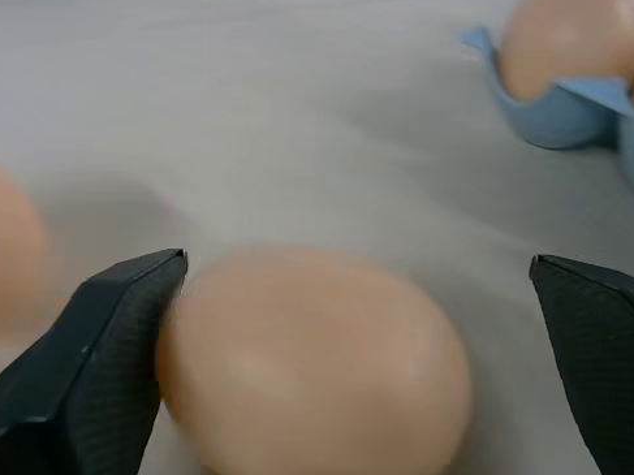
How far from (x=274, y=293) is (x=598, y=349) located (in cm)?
5.0

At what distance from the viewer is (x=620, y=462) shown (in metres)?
0.070

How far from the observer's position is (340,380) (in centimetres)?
7.3

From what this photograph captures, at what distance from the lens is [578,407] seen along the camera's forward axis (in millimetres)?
81

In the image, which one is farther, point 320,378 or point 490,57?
point 490,57

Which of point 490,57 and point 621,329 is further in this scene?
point 490,57

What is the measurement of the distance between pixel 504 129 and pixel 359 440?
14.4 cm

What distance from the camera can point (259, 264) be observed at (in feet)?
0.295

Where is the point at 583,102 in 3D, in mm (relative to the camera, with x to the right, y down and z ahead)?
(76, -39, 144)

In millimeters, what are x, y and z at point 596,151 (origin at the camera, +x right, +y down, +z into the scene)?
(95, -29, 171)

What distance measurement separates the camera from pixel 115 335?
0.069 metres

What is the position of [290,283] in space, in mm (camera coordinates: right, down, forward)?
(-4, 7, 84)

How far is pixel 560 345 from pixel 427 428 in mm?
30

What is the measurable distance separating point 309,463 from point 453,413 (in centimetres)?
2.5

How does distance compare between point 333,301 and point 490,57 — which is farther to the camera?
point 490,57

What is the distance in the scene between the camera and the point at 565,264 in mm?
90

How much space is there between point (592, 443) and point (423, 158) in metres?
0.111

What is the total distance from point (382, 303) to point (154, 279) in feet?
0.123

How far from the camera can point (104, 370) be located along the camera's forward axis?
0.066m

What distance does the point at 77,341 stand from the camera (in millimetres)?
64

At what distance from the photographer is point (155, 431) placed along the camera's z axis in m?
0.094
